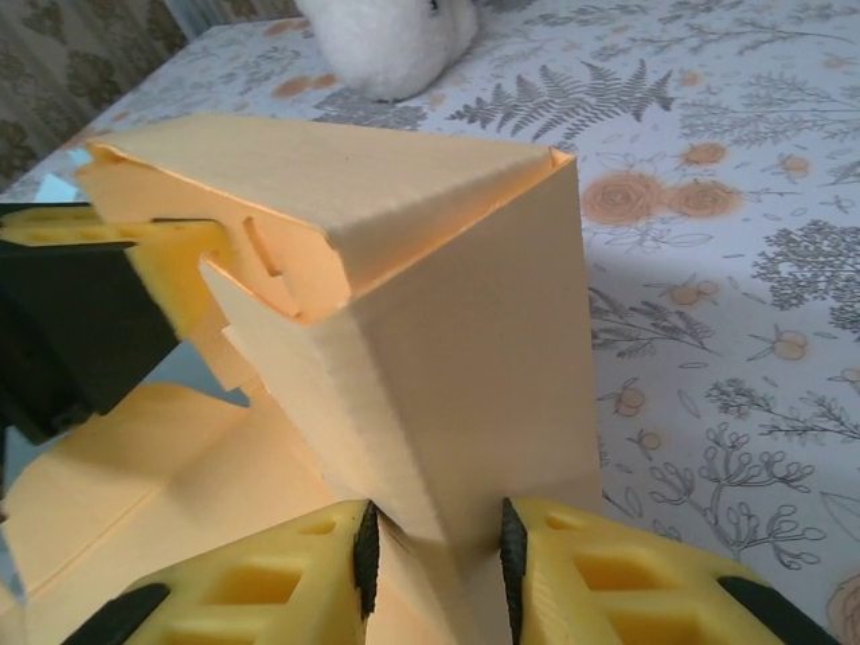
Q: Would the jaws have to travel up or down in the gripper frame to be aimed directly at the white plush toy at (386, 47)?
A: Up
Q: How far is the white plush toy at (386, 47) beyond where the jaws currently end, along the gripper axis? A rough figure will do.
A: 14in
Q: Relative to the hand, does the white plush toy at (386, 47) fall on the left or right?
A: Left
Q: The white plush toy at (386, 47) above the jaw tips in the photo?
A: Yes
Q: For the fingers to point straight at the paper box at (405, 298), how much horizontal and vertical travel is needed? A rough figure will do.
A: Left by 0in and up by 2in
